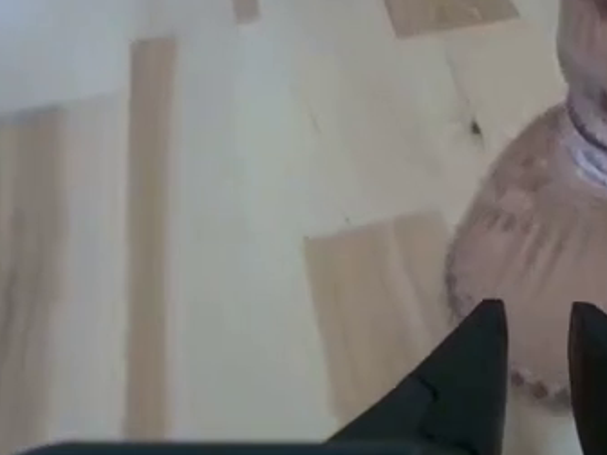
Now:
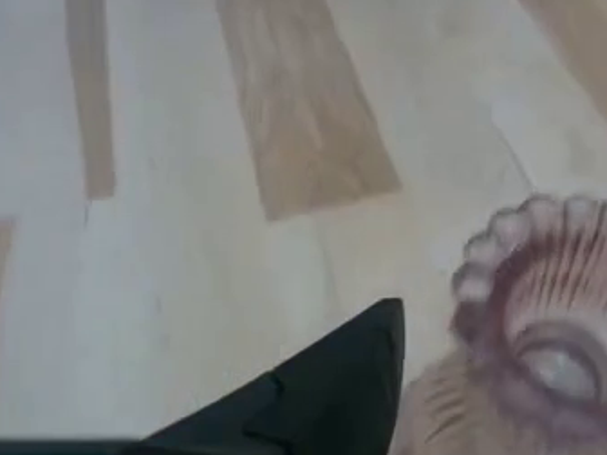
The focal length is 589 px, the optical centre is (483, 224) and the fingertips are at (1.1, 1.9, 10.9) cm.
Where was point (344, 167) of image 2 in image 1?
out of view
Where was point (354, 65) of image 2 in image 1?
out of view
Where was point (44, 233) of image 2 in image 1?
[203, 46]
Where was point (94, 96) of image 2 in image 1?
out of view
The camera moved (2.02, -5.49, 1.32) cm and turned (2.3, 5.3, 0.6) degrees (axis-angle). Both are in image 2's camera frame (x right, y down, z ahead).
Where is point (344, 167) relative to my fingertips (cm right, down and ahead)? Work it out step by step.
Match in image 1: out of view, so can't triangulate
Estimated depth ≈ 20.6 cm
Right of the camera = (x - centre x) * depth / focal length = (344 - 483) * 20.6 / 589 = -4.9 cm
Down from the camera = (y - centre y) * depth / focal length = (167 - 224) * 20.6 / 589 = -2.0 cm
Offset = (right, down, depth) - fingertips = (-4.9, -2.0, 20.6) - (1.1, 1.9, 10.9) = (-6.0, -3.9, 9.7) cm
Would closing now pinch that exact spot? no
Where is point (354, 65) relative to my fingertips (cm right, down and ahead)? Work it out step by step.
Match in image 1: out of view, so can't triangulate
Estimated depth ≈ 23.9 cm
Right of the camera = (x - centre x) * depth / focal length = (354 - 483) * 23.9 / 589 = -5.2 cm
Down from the camera = (y - centre y) * depth / focal length = (65 - 224) * 23.9 / 589 = -6.5 cm
Offset = (right, down, depth) - fingertips = (-5.2, -6.5, 23.9) - (1.1, 1.9, 10.9) = (-6.3, -8.4, 13.0) cm
Would closing now pinch that exact spot? no
